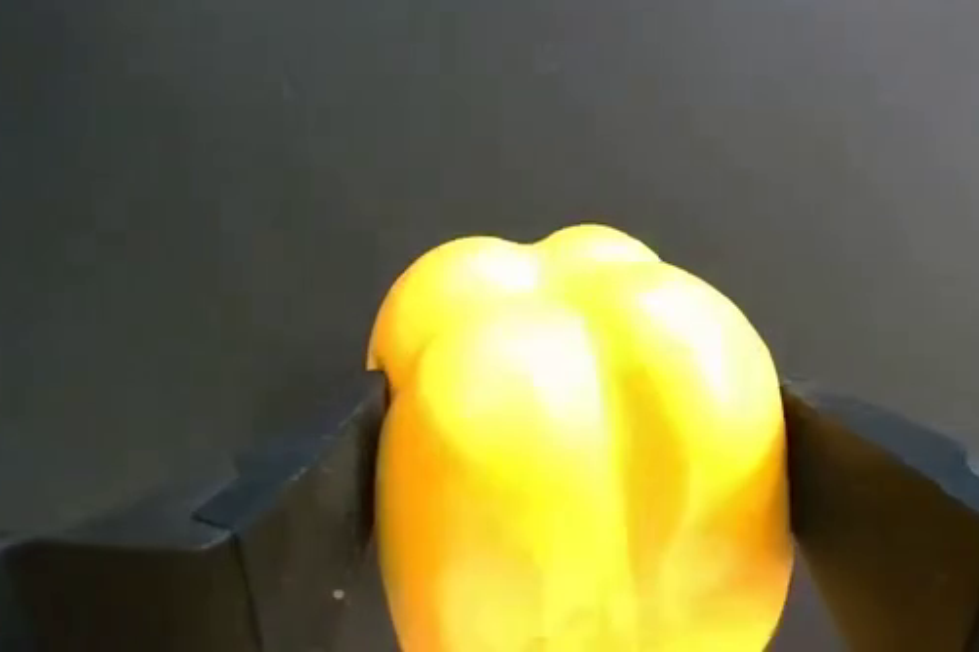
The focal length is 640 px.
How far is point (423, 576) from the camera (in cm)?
8.4
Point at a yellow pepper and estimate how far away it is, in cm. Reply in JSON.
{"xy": [583, 522], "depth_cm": 8.1}
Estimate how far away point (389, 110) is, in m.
0.142
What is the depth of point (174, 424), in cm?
13.7
